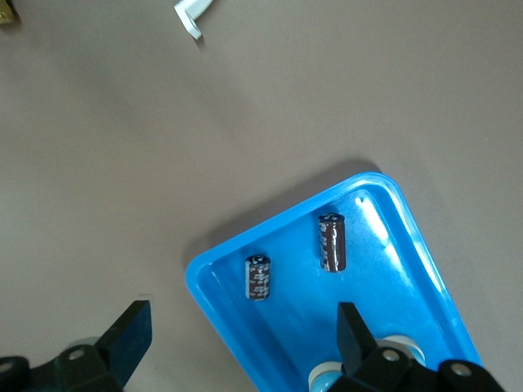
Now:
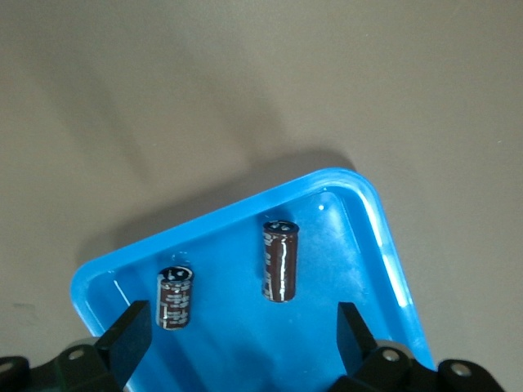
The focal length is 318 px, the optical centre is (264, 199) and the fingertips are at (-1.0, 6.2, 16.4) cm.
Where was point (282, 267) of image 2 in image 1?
[334, 246]
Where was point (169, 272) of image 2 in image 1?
[253, 259]
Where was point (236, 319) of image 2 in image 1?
[303, 290]
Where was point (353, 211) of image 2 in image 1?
[382, 201]
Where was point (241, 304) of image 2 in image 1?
[305, 278]
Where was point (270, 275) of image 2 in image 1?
[327, 253]
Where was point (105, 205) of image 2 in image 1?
[201, 215]
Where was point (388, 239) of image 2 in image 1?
[411, 220]
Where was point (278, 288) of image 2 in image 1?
[333, 262]
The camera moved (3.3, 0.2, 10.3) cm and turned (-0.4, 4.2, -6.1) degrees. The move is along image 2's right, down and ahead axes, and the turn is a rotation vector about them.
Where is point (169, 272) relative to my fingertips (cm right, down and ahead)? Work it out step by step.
Same point in image 1: (253, 259)
Lens distortion: small
Without the rotation = (253, 259) rotated by (0.4, -4.2, 6.1) degrees = (223, 254)
Shift in x = 223 - 169 = 54 px
Pixels from centre = 223 - 264 = -41 px
Depth = (focal length * move right - pixels from centre * move ahead) / shift = (318 * 3.3 - (-41) * 10.3) / 54 = (1049.4 - (-422.3)) / 54 = 1471.7 / 54 = 27.3 cm
Right of the camera = (x - centre x) * depth / focal length = (169 - 264) * 27.3 / 318 = -8.2 cm
Down from the camera = (y - centre y) * depth / focal length = (272 - 199) * 27.3 / 318 = 6.3 cm
Offset = (right, down, depth) - fingertips = (-8.2, 6.3, 27.3) - (-1.0, 6.2, 16.4) = (-7.2, 0.1, 10.9) cm
Between the fingers? no
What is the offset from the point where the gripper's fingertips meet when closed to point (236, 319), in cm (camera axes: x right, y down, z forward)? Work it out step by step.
Same point in image 1: (303, 290)
Lens distortion: small
Without the rotation = (303, 290) rotated by (0.4, -4.2, 6.1) degrees = (270, 290)
Shift in x = 270 - 236 = 34 px
Pixels from centre = 270 - 264 = 6 px
Depth = (focal length * move right - pixels from centre * move ahead) / shift = (318 * 3.3 - 6 * 10.3) / 34 = (1049.4 - 61.8) / 34 = 987.6 / 34 = 29.0 cm
Right of the camera = (x - centre x) * depth / focal length = (236 - 264) * 29.0 / 318 = -2.6 cm
Down from the camera = (y - centre y) * depth / focal length = (319 - 199) * 29.0 / 318 = 10.9 cm
Offset = (right, down, depth) - fingertips = (-2.6, 10.9, 29.0) - (-1.0, 6.2, 16.4) = (-1.6, 4.7, 12.6) cm
Between the fingers? no
